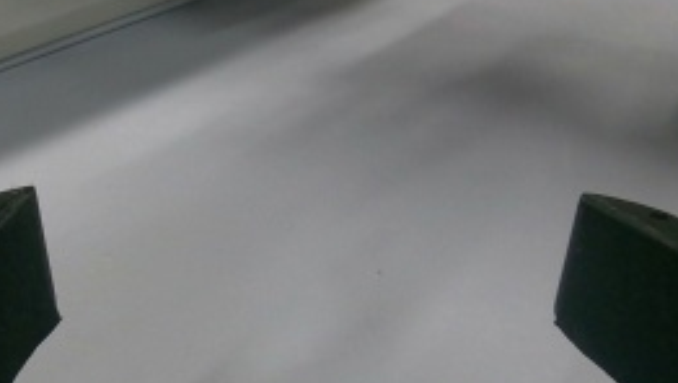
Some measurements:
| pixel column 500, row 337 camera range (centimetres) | 17 |
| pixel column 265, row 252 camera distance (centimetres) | 17 |
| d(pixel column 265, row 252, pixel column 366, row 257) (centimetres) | 3 |
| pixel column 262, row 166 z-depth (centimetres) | 20 |
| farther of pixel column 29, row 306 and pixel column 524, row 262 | pixel column 524, row 262 |
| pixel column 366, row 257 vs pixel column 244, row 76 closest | pixel column 366, row 257 |
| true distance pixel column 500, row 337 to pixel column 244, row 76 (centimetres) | 14 |
